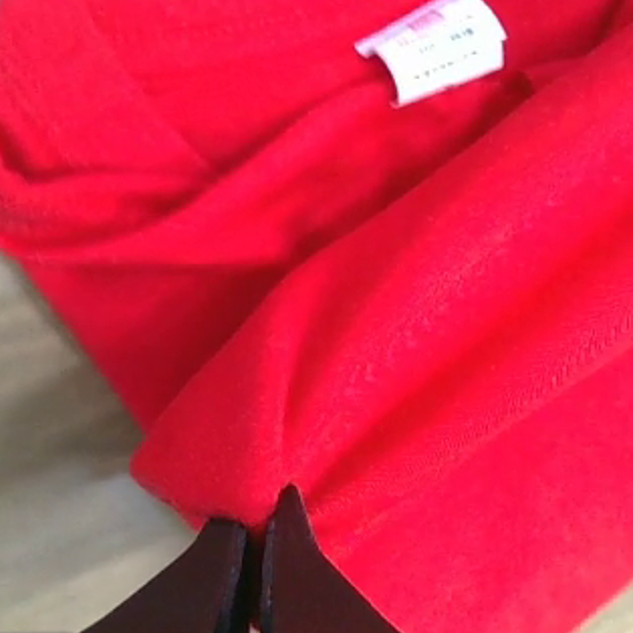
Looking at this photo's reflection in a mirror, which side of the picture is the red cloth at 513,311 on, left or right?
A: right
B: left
B: left
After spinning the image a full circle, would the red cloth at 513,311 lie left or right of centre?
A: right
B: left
A: right
